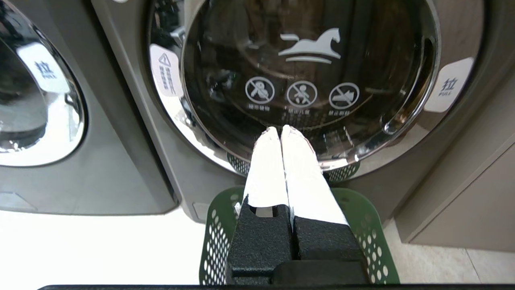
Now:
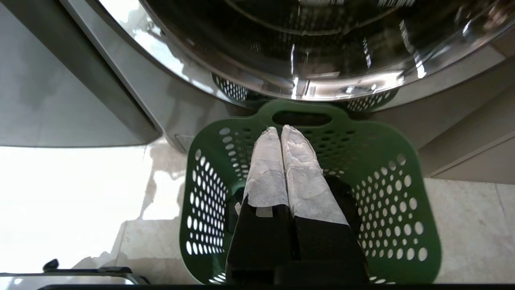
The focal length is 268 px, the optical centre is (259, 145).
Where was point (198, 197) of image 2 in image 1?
[211, 248]
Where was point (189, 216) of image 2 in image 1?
[205, 261]
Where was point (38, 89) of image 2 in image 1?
[99, 164]
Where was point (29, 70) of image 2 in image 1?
[100, 151]
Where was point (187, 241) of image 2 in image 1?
[203, 281]
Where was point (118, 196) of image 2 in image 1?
[136, 258]
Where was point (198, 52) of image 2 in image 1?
[221, 141]
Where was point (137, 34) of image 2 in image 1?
[184, 130]
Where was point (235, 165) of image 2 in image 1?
hidden
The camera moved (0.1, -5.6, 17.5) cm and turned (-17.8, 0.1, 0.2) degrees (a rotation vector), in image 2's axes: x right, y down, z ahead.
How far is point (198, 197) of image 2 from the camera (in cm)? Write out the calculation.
Same point in image 1: (211, 248)
Lens distortion: small
Without the rotation = (211, 248) rotated by (17.8, -0.1, -0.2) degrees = (214, 160)
Parallax in y = 160 - 197 = -37 px
Pixels from centre = 160 - 145 = 15 px
Depth = (focal length × move down - pixels from centre × move ahead) / parallax = (268 × (-5.6) - 15 × 17.5) / (-37) = (-1500.8 - 262.5) / (-37) = -1763.3 / (-37) = 47.7 cm
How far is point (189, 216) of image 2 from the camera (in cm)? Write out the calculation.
Same point in image 1: (205, 261)
Lens distortion: small
Without the rotation = (205, 261) rotated by (17.8, -0.1, -0.2) degrees = (209, 171)
Parallax in y = 171 - 216 = -45 px
Pixels from centre = 171 - 145 = 26 px
Depth = (focal length × move down - pixels from centre × move ahead) / parallax = (268 × (-5.6) - 26 × 17.5) / (-45) = (-1500.8 - 455) / (-45) = -1955.8 / (-45) = 43.5 cm
